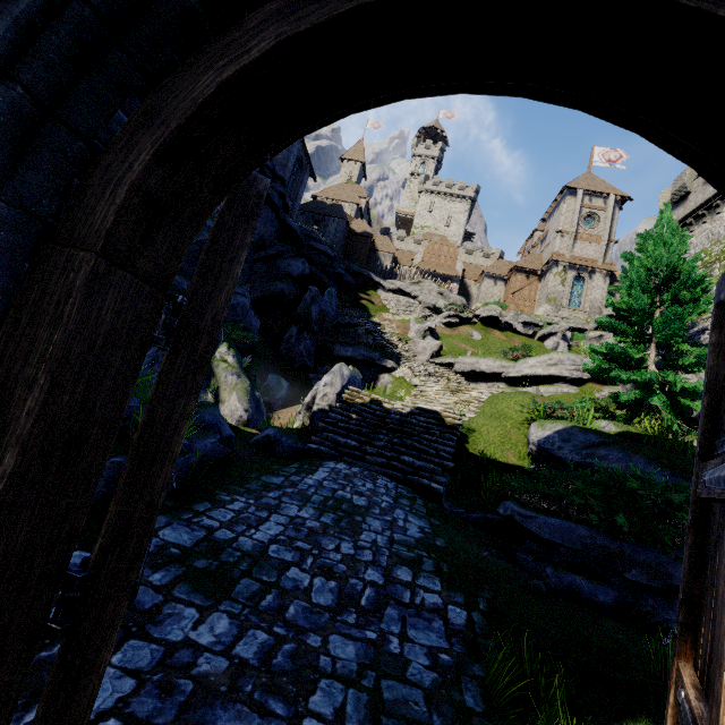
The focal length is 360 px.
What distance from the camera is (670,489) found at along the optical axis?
5.07 m

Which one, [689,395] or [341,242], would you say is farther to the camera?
[341,242]

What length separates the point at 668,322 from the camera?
37.2 feet

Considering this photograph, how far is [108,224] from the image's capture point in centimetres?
126

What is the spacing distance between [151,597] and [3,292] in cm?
284

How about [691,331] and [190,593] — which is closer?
[190,593]

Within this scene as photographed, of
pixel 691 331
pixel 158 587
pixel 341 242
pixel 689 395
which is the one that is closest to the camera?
pixel 158 587

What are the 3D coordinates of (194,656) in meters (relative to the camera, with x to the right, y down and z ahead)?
(-1.17, 2.04, 2.52)

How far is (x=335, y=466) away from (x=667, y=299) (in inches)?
494

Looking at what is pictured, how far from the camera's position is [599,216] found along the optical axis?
4006 cm

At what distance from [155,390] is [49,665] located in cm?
195

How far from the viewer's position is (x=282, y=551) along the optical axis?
4.33 meters

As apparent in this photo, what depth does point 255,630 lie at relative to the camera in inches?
117

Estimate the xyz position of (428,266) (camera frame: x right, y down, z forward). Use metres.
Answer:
(8.51, -12.30, 46.56)

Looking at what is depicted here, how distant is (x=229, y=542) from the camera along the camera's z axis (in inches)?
164

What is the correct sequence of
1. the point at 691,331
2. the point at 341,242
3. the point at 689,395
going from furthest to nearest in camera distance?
the point at 341,242
the point at 691,331
the point at 689,395

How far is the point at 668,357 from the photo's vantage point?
11.9 m

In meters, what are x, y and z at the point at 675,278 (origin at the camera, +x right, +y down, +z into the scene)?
(11.07, -2.98, 12.81)

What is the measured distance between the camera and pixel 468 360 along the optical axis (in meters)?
22.0

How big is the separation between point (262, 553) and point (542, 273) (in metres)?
46.2

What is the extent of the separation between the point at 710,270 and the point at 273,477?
89.9ft

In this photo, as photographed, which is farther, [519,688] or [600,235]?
[600,235]

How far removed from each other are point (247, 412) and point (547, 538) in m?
9.89
